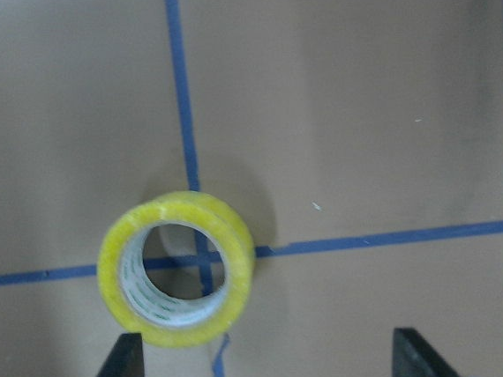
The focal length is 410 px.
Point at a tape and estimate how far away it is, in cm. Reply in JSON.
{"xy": [168, 321], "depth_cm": 30.7}
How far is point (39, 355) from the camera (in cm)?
36.4
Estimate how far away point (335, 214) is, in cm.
32.4
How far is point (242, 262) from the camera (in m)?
0.285
